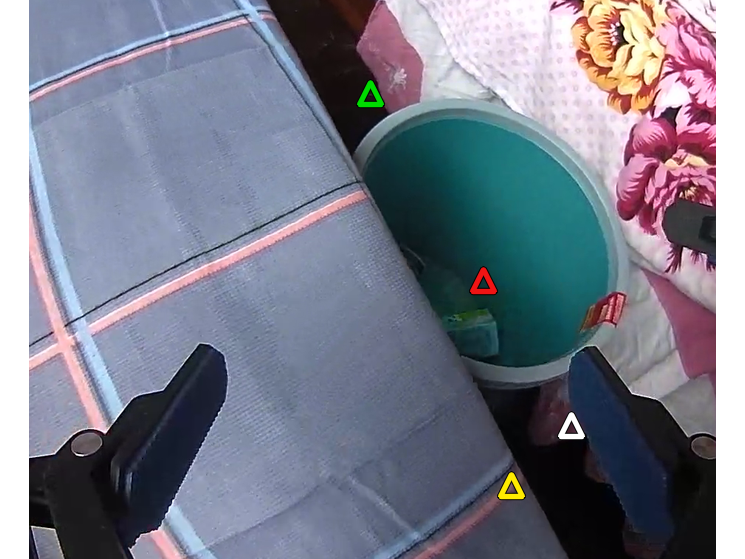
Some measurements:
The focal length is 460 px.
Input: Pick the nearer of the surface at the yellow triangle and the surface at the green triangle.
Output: surface at the yellow triangle
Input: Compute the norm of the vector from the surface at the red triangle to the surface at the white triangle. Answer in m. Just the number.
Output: 0.207
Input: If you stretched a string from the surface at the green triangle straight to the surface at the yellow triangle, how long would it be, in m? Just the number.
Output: 0.880
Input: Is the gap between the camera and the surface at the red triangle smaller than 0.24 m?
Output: no
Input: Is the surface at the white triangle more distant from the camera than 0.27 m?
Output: yes
